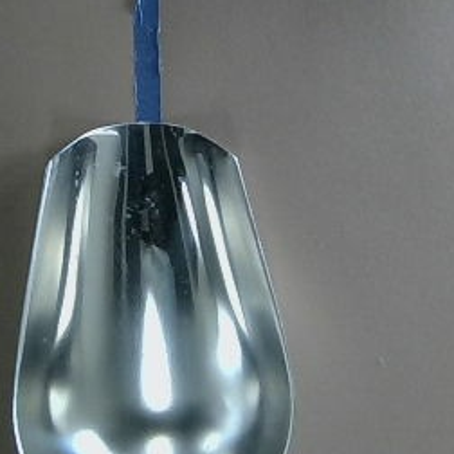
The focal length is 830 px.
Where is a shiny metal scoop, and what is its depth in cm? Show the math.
Position in the image: (154, 393)
Opposite edges: (20, 345), (283, 345)
Apparent span = 283 − 20 = 263 px
True span ≈ 9.6 cm
Depth = focal length × true span / apparent span = 830 × 9.6 / 263 = 30.3 cm
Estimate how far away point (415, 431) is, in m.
0.328
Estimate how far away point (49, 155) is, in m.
0.323
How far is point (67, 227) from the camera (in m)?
0.303
